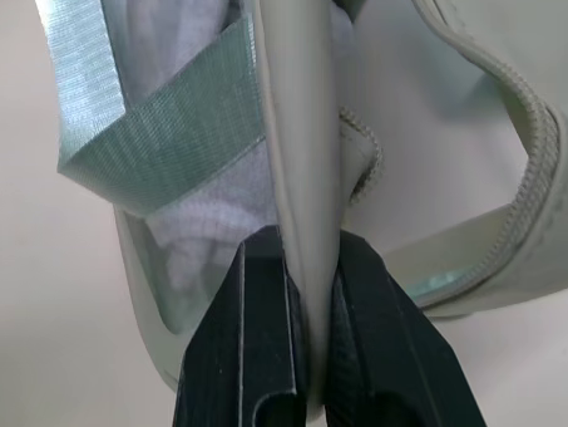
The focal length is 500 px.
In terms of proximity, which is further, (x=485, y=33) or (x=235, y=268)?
(x=485, y=33)

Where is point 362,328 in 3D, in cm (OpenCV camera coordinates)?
(1.0, 1.5, 6.4)

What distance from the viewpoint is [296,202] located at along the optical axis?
0.235 ft

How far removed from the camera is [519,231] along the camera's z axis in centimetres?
8.8

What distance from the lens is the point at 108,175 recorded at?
121mm

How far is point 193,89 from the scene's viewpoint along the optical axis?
0.097 meters

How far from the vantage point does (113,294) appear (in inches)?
7.87

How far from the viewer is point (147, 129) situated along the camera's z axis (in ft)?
0.362

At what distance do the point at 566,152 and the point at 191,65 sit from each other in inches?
2.67

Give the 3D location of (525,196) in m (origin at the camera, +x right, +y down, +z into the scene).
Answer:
(0.042, -0.003, 0.089)

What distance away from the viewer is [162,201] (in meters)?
0.126

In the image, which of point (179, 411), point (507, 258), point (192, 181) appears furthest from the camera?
point (192, 181)

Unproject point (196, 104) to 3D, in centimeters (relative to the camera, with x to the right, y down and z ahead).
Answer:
(-1.8, -2.2, 10.1)

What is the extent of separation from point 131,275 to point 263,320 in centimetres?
15.1

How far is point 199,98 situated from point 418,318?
59 millimetres

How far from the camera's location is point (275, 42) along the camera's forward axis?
0.076 meters

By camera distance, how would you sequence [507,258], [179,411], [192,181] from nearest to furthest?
[179,411], [507,258], [192,181]

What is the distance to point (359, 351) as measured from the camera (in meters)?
0.062

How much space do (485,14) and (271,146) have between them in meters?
0.060

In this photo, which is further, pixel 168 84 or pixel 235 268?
pixel 168 84

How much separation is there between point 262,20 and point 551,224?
2.39 inches
